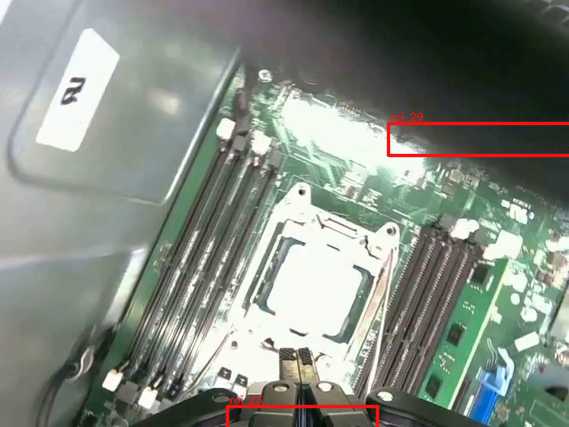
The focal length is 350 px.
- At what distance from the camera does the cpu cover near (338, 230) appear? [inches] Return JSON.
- {"result_in": 7.7}
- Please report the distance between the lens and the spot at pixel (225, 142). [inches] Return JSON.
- {"result_in": 7.4}
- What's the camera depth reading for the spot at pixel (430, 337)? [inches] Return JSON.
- {"result_in": 7.7}
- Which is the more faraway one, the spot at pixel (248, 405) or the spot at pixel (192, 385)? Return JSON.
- {"result": "spot at pixel (192, 385)"}
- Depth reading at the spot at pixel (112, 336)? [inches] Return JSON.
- {"result_in": 7.7}
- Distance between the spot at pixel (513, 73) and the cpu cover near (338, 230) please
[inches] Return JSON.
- {"result_in": 5.5}
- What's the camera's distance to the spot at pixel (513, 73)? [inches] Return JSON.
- {"result_in": 8.0}
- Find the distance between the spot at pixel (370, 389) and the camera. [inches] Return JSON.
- {"result_in": 7.6}
